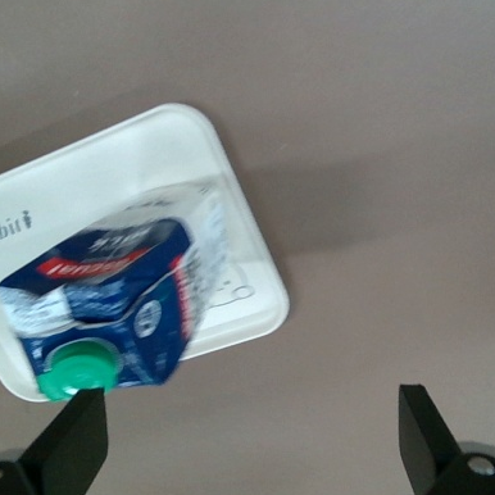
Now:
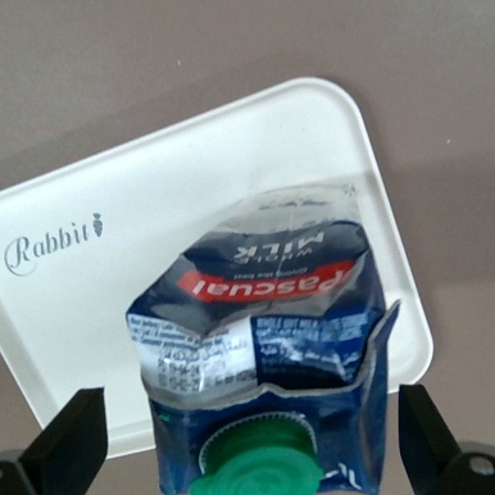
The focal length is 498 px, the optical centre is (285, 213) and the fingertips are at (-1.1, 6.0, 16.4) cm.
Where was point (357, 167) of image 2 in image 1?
[216, 169]
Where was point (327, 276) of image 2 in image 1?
[132, 258]
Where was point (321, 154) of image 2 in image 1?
[189, 160]
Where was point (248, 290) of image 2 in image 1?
[85, 269]
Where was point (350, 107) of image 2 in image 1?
[204, 125]
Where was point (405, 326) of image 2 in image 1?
[267, 285]
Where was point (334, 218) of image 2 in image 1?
[164, 217]
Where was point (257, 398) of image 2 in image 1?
[69, 329]
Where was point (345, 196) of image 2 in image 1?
[197, 194]
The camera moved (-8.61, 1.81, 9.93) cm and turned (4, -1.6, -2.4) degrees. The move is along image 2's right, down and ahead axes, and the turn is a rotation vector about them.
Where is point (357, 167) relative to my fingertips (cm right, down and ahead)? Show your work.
Match in image 1: (216, 169)
Lens distortion: small
With the camera's turn undone = (216, 169) rotated by (-4, 1.6, 2.4) degrees = (232, 201)
Disparity in x = 232 - 357 = -125 px
Pixels from centre = 232 - 285 = -53 px
Depth = (focal length × move right - pixels from centre × move ahead) / disparity = (498 × (-8.61) - (-53) × 9.93) / (-125) = (-4287.78 - (-526.29)) / (-125) = -3761.49 / (-125) = 30.1 cm
Right of the camera = (x - centre x) × depth / focal length = (357 - 285) × 30.1 / 498 = 4.4 cm
Down from the camera = (y - centre y) × depth / focal length = (167 - 213) × 30.1 / 498 = -2.8 cm
From the fingertips = (right, down, depth) - fingertips = (4.4, -2.8, 30.1) - (-1.1, 6.0, 16.4) = (5.5, -8.8, 13.7) cm
Between the fingers? no
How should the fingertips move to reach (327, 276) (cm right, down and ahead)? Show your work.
Match in image 1: (132, 258)
Lens distortion: small
With the camera's turn undone = (132, 258) rotated by (-4, 1.6, 2.4) degrees = (143, 287)
Disparity in x = 143 - 327 = -184 px
Pixels from centre = 143 - 285 = -142 px
Depth = (focal length × move right - pixels from centre × move ahead) / disparity = (498 × (-8.61) - (-142) × 9.93) / (-184) = (-4287.78 - (-1410.06)) / (-184) = -2877.72 / (-184) = 15.6 cm
Right of the camera = (x - centre x) × depth / focal length = (327 - 285) × 15.6 / 498 = 1.3 cm
Down from the camera = (y - centre y) × depth / focal length = (276 - 213) × 15.6 / 498 = 2.0 cm
From the fingertips = (right, down, depth) - fingertips = (1.3, 2.0, 15.6) - (-1.1, 6.0, 16.4) = (2.4, -4.0, -0.8) cm
Between the fingers? no
